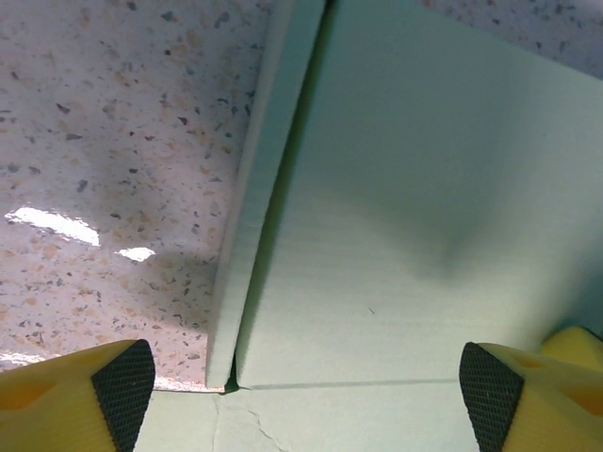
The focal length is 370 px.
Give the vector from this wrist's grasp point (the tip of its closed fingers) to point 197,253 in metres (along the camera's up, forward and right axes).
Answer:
(0.025, 0.033, -0.037)

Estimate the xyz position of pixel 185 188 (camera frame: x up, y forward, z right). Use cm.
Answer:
(1.2, 11.6, -3.7)

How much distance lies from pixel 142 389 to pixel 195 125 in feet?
0.238

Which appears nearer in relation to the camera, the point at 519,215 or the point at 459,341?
the point at 519,215

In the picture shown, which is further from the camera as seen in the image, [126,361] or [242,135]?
[242,135]

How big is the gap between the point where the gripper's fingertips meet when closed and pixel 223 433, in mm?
105

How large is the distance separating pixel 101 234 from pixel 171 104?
4.7cm

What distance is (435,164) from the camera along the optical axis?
10.1cm

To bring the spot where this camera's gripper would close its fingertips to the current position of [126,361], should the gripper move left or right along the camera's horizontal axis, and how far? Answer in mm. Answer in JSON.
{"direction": "left", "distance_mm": 40}

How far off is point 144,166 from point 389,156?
71mm

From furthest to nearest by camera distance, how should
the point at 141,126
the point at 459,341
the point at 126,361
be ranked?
the point at 459,341, the point at 141,126, the point at 126,361

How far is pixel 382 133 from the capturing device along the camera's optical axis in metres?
0.094

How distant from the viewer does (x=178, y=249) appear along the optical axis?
0.123 m

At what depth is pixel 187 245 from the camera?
0.406ft

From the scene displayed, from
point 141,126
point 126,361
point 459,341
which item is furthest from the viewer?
point 459,341

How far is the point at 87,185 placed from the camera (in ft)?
0.352

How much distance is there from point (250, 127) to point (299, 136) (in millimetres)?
27

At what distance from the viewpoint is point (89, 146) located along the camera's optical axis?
0.103 metres

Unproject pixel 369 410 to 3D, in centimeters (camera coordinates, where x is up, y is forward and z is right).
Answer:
(-8.8, 17.5, 3.3)

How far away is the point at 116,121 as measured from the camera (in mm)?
102

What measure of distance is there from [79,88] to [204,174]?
1.57 inches

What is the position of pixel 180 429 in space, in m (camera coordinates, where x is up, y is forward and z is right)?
(-0.090, 0.160, -0.053)

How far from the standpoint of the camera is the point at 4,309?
117 mm

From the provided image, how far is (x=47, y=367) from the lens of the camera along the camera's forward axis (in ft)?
0.241

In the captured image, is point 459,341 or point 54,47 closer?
point 54,47

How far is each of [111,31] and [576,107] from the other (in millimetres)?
128

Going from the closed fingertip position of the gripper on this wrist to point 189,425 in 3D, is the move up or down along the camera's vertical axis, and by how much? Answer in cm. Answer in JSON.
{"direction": "down", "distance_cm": 5.4}
